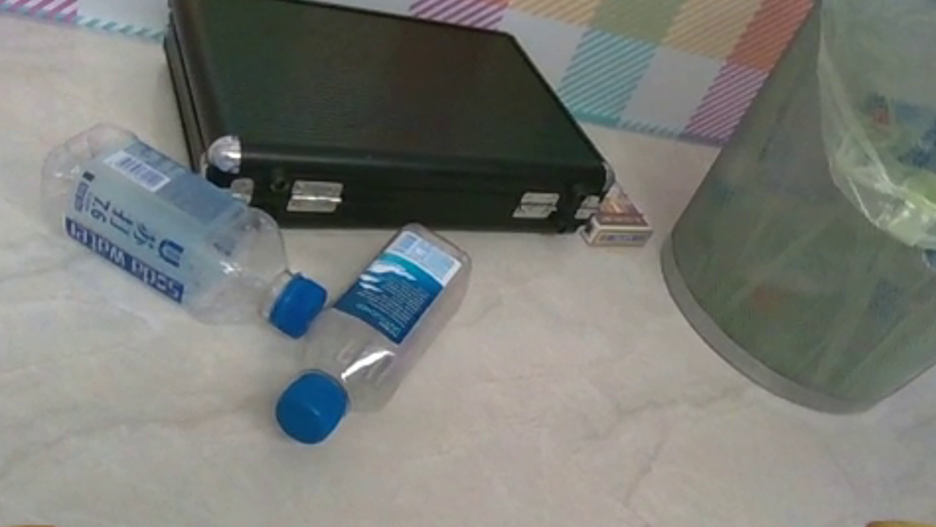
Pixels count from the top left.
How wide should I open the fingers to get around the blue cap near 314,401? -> ~3.5 cm
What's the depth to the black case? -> ~50.3 cm
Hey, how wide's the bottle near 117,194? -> ~6.3 cm
